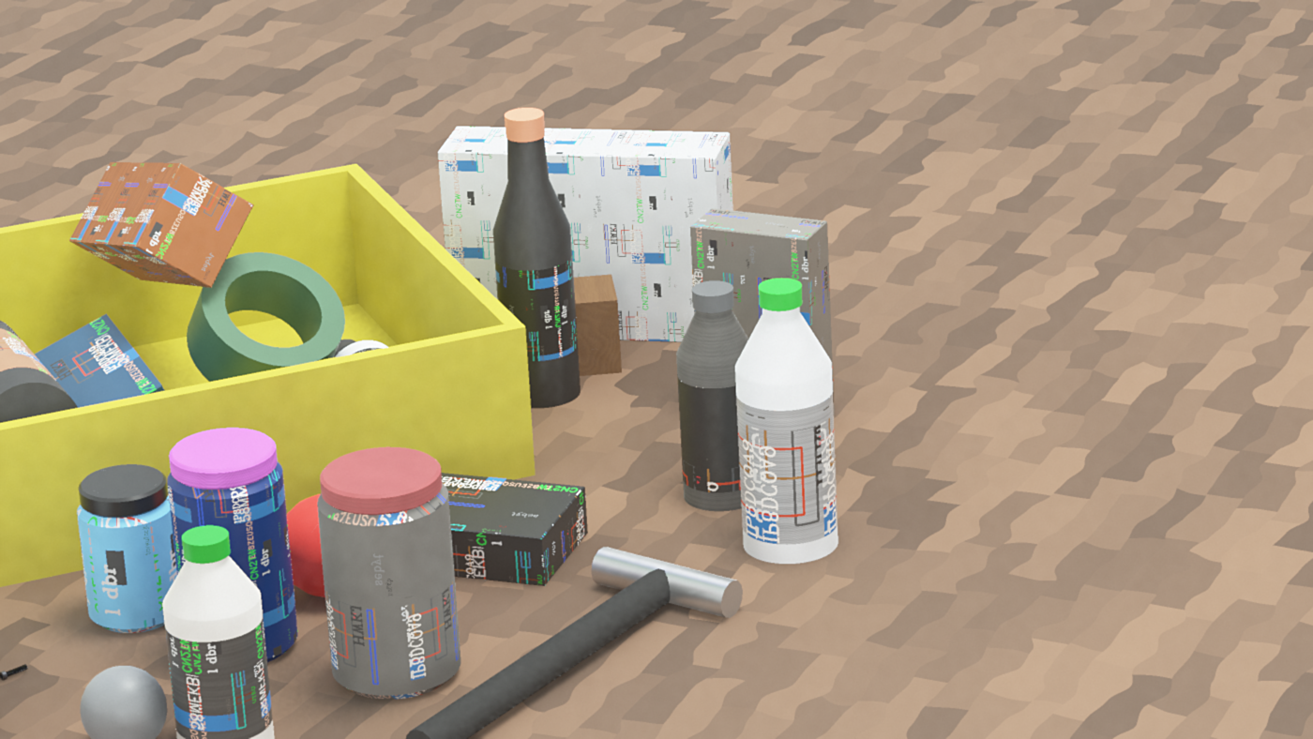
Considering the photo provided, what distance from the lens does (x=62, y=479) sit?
294.7 centimetres

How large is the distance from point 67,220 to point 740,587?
0.740m

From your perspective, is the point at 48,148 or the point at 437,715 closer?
the point at 437,715

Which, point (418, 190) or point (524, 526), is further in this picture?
point (418, 190)

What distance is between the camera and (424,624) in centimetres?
274.6

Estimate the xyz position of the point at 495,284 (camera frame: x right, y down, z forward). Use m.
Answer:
(-0.130, -0.068, 3.330)

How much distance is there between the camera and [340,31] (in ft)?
13.469

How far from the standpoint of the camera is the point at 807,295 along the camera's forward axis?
121.60 inches

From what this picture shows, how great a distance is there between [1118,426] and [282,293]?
2.124ft

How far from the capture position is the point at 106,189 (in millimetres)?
3248

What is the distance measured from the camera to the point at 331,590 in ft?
9.025

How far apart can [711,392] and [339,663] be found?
1.227 feet

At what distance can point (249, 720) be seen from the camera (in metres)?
2.688

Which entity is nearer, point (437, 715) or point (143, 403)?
point (437, 715)

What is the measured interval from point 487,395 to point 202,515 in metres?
0.343

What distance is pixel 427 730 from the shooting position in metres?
2.669

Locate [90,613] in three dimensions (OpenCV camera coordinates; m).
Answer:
(-0.395, 0.171, 2.888)
